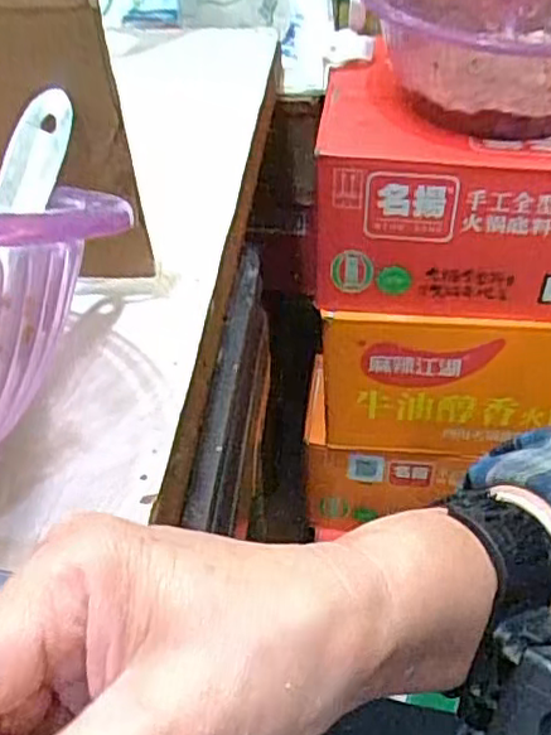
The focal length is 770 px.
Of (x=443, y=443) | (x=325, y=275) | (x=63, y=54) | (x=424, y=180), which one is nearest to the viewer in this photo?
(x=63, y=54)

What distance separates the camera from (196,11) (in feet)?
3.461

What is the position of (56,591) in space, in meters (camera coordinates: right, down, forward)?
(-0.048, 0.050, 0.167)

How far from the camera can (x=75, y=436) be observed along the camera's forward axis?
0.412 meters

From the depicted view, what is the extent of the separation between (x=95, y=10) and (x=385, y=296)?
1.757 feet

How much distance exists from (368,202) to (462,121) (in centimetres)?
12.4

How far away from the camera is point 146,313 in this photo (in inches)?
19.68

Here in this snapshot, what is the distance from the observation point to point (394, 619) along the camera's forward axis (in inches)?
7.53

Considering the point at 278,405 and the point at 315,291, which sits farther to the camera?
the point at 278,405

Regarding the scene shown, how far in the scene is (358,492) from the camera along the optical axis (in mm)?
1091

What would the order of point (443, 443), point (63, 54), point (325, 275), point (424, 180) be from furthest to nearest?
1. point (443, 443)
2. point (325, 275)
3. point (424, 180)
4. point (63, 54)

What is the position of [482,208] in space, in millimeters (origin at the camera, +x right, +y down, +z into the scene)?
(212, -159, 806)

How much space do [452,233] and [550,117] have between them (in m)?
0.147

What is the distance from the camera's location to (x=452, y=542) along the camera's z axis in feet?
0.741

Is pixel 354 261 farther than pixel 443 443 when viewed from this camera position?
No

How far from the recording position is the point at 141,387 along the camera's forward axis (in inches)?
17.40

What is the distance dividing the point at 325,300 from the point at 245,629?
2.488 ft

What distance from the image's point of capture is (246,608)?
171 millimetres

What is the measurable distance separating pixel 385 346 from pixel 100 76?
22.02 inches

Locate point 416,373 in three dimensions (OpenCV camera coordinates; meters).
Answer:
(0.174, 0.009, 0.948)

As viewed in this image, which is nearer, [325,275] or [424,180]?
[424,180]

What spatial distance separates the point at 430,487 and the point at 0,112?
0.759 m

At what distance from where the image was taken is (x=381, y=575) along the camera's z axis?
0.198 meters
